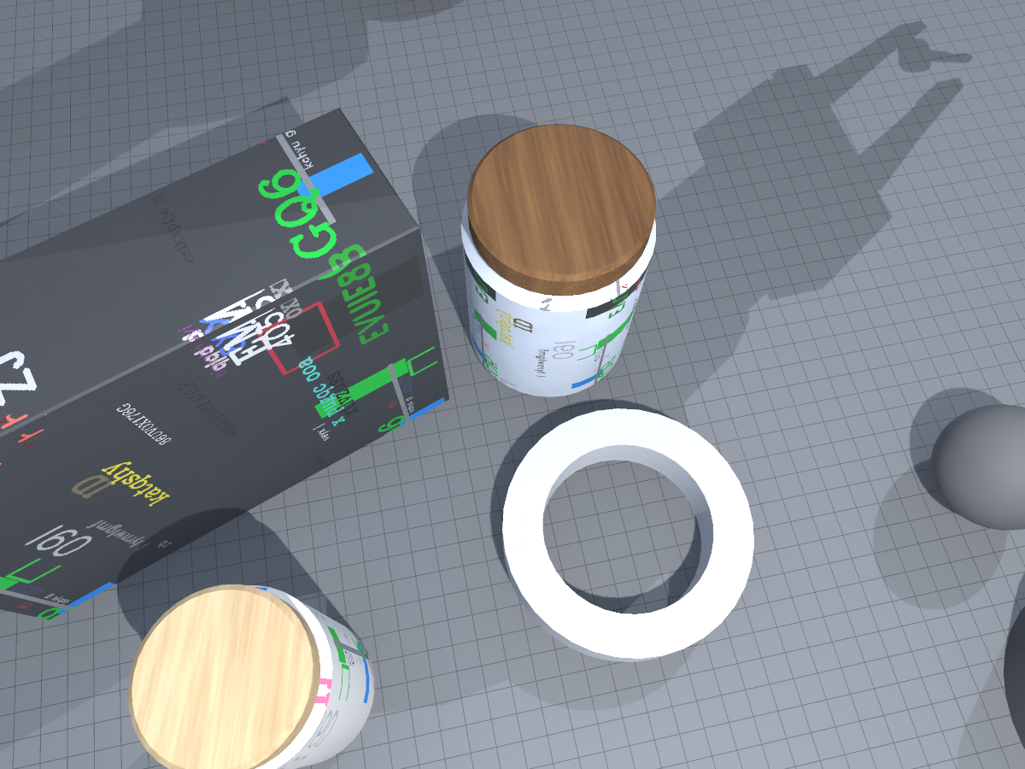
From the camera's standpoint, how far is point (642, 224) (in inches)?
12.03

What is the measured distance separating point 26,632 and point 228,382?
0.18m

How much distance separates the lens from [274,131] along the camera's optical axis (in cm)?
46.6

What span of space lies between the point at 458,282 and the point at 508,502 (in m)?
0.13

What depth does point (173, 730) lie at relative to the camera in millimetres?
234

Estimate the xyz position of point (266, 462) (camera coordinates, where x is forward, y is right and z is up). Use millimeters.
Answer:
(345, -107, -34)

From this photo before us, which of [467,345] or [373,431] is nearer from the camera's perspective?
[373,431]

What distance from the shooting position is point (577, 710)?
0.35m

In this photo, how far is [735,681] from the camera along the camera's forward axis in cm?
35.1

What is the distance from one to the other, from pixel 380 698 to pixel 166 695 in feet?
0.42

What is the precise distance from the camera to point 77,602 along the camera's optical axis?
1.174 ft

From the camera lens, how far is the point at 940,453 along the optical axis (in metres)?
0.36

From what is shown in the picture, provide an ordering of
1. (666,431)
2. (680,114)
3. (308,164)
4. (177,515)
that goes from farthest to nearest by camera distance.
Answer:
1. (680,114)
2. (666,431)
3. (177,515)
4. (308,164)

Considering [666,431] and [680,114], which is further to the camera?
[680,114]

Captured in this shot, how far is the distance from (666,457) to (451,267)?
156 mm

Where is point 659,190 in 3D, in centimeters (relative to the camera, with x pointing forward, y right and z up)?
(45.2, 8.4, 11.1)

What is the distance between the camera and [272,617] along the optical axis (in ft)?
0.81

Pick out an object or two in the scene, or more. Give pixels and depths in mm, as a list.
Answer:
- box [203, 358]: 255 mm
